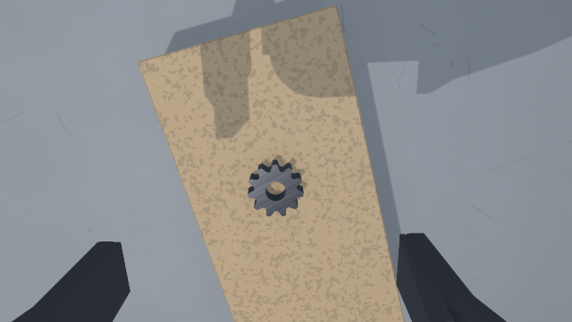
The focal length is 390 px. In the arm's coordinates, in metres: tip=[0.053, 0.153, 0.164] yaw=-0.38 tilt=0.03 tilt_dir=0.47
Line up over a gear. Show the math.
Gear: pixel (271, 198)
Where the gripper would land: (268, 164)
Error right in the image ≈ 0.000 m
Error up in the image ≈ -0.017 m
Image right, in the arm's axes = (cos(yaw), sin(yaw)) = (cos(-0.38), sin(-0.38)) = (0.929, -0.371)
Image up, in the arm's axes = (-sin(yaw), cos(yaw)) = (0.371, 0.929)
Move = error right × image right + error up × image up = 0.000 × (0.929, -0.371) + (-0.017) × (0.371, 0.929) = (-0.006, -0.016) m
New position = tip + move = (0.053, 0.153) + (-0.006, -0.016) = (0.047, 0.137) m
Distance to move = √((-0.006)² + (-0.016)²) = 0.017 m
Lined up already (within 0.02 m)? 0.017 < 0.02, so yes
